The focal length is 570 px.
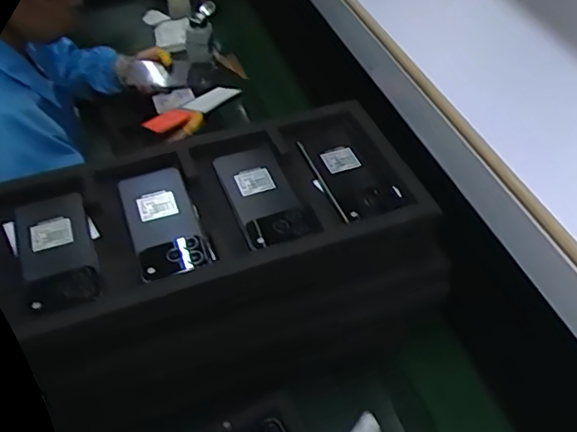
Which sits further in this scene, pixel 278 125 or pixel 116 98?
pixel 116 98

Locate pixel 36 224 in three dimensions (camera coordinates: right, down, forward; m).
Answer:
(-0.270, 0.009, 0.611)

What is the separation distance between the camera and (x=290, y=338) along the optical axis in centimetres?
70.6

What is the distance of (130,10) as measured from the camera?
132.6 cm

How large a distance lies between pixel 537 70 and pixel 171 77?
692mm

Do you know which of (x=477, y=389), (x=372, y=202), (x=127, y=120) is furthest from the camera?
(x=127, y=120)

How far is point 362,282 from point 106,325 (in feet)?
0.97

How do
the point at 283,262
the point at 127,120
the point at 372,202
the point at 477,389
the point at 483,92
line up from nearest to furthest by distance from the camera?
1. the point at 283,262
2. the point at 372,202
3. the point at 477,389
4. the point at 127,120
5. the point at 483,92

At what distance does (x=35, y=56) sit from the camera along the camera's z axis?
94.7 cm

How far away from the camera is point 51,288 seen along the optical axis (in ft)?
1.82

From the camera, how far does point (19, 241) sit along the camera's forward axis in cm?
60.9

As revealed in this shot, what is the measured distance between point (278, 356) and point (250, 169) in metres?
0.24

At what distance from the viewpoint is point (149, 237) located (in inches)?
23.98

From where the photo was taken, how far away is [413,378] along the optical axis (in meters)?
0.80

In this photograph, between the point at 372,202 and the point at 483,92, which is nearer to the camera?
the point at 372,202

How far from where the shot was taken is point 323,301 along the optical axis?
67.8cm

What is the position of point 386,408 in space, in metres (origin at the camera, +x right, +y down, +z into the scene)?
(0.143, 0.281, 0.824)

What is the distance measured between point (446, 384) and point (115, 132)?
2.290 feet

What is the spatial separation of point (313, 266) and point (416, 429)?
0.38 meters

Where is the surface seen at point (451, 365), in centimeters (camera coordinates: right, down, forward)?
(22.8, 20.9, 78.4)

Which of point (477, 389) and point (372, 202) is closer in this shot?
point (372, 202)

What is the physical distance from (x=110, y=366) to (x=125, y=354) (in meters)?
0.02

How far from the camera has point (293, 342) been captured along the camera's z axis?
28.03 inches
